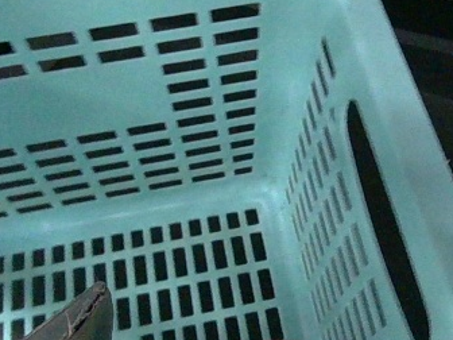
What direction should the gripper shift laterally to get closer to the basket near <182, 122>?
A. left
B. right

A.

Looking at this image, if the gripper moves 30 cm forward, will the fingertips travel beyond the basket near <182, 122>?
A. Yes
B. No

A.

